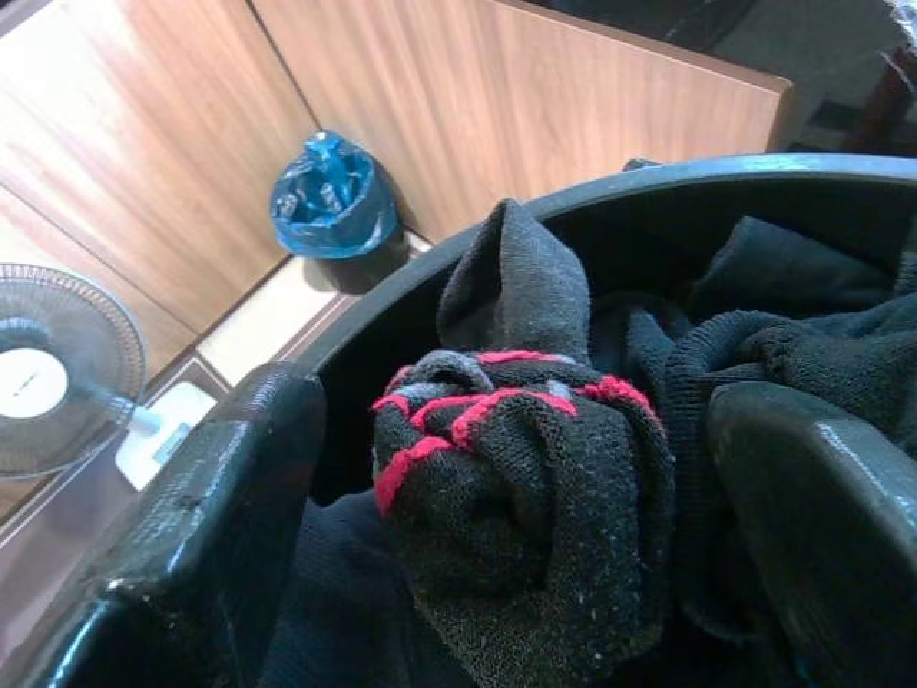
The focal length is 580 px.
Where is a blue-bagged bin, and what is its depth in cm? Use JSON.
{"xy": [333, 194], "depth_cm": 116.5}
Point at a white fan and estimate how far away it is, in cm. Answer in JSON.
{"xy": [43, 379], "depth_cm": 82.2}
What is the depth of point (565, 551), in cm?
7.9
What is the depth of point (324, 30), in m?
0.88
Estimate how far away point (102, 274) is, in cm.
103.9
